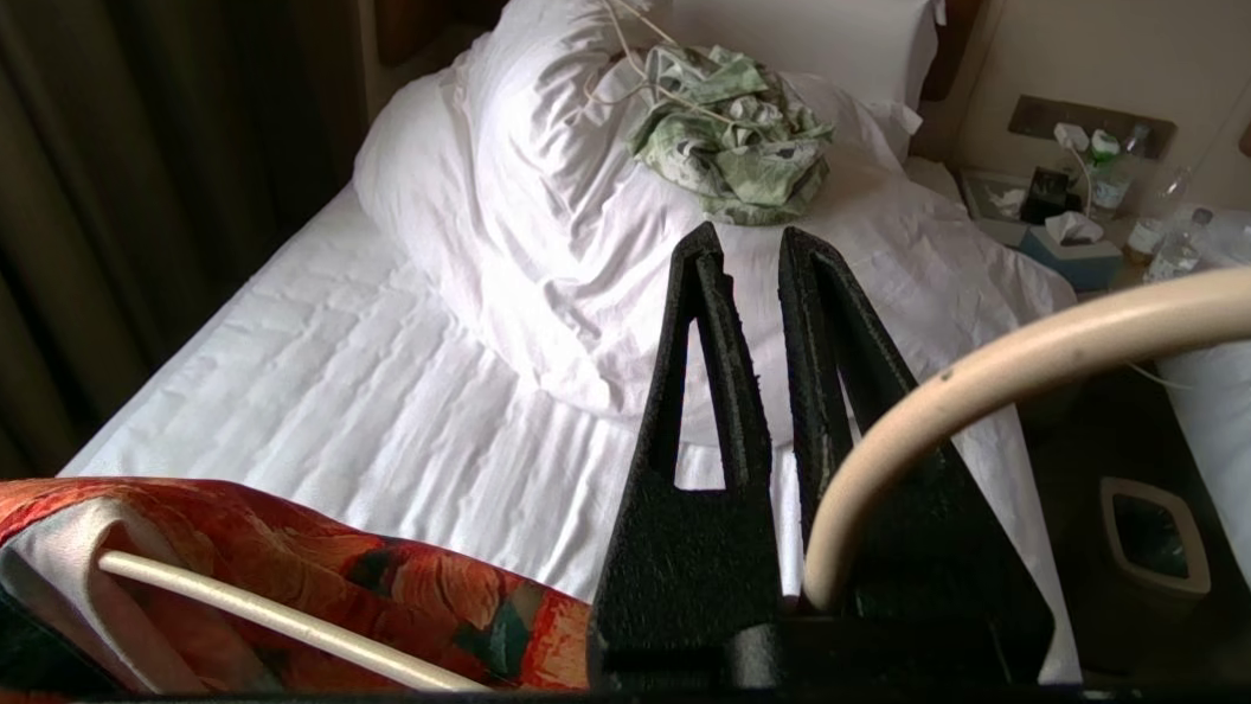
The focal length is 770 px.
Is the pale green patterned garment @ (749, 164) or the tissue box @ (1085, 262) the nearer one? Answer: the pale green patterned garment
